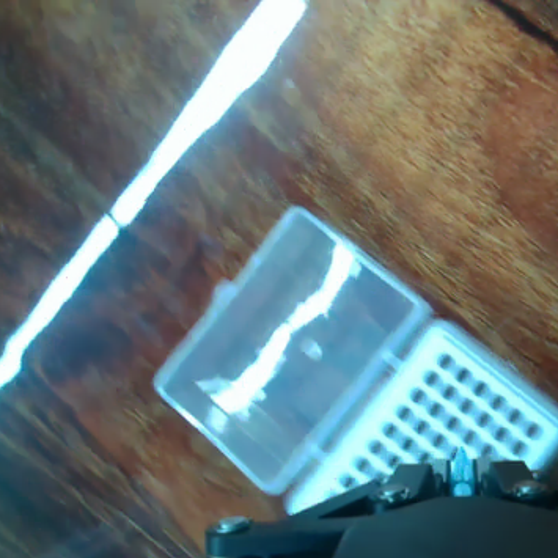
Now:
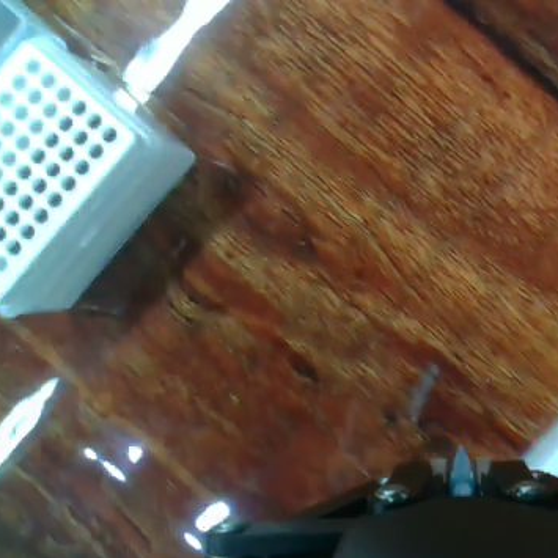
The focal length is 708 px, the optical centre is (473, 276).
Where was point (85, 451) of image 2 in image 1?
out of view
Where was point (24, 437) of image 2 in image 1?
out of view
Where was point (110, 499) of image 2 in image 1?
out of view
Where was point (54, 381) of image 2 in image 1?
out of view
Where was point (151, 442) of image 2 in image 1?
out of view
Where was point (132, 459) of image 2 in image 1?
out of view
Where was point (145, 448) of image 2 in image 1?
out of view
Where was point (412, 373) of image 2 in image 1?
out of view
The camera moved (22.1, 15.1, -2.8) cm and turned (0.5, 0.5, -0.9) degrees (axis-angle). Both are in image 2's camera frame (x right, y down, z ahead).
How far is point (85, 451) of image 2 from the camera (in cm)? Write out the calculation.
Same point in image 1: out of view, so can't triangulate
Depth ≈ 41.6 cm
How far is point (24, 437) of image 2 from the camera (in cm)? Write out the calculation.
Same point in image 1: out of view, so can't triangulate
Depth ≈ 41.8 cm
